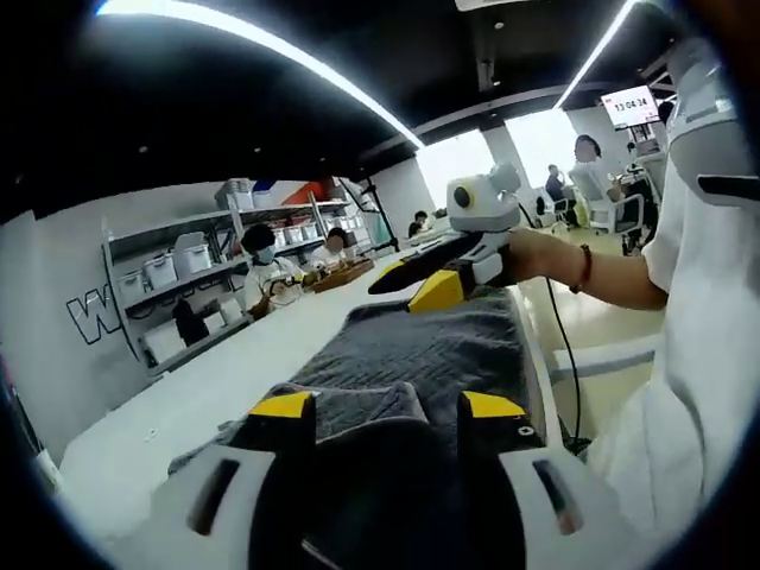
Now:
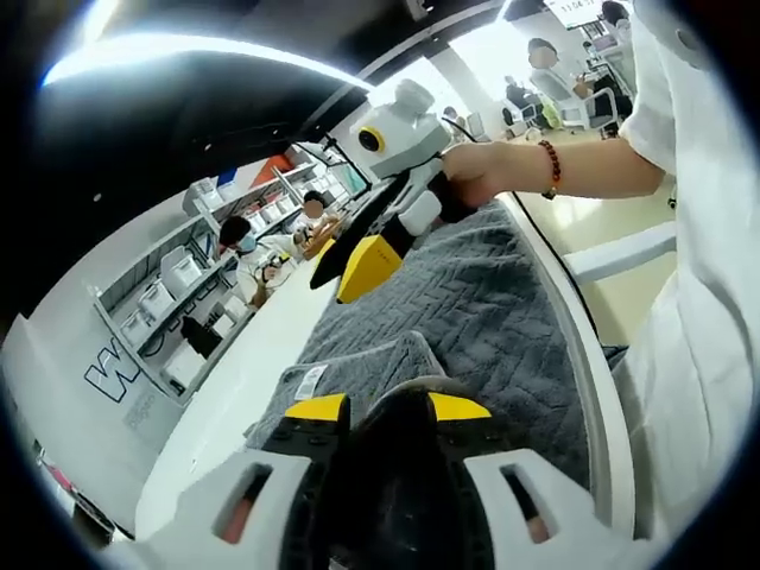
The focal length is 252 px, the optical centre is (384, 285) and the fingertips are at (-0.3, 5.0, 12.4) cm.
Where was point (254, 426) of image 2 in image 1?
[231, 423]
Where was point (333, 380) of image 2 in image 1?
[323, 406]
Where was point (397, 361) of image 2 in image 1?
[387, 404]
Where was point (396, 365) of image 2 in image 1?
[385, 407]
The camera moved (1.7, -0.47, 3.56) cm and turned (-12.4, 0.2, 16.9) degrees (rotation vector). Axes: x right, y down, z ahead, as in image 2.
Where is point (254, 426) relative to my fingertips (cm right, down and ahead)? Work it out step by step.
Match in image 1: (231, 423)
Lens distortion: too large to triangulate
Estimated depth ~ 25.5 cm
Right of the camera ~ -16.6 cm
Down from the camera ~ 18.1 cm
From the fingertips = (right, down, depth) - fingertips = (-16.6, 18.1, 25.5) - (-0.3, 5.0, 12.4) = (-16.3, 13.1, 13.1) cm
If I closed now, would that point be between the fingertips? no
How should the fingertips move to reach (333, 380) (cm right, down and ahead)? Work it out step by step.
Match in image 1: (323, 406)
Lens distortion: too large to triangulate
Estimated depth ~ 23.5 cm
Right of the camera ~ -5.1 cm
Down from the camera ~ 9.4 cm
From the fingertips = (right, down, depth) - fingertips = (-5.1, 9.4, 23.5) - (-0.3, 5.0, 12.4) = (-4.8, 4.4, 11.1) cm
If I closed now, would that point be between the fingertips? no
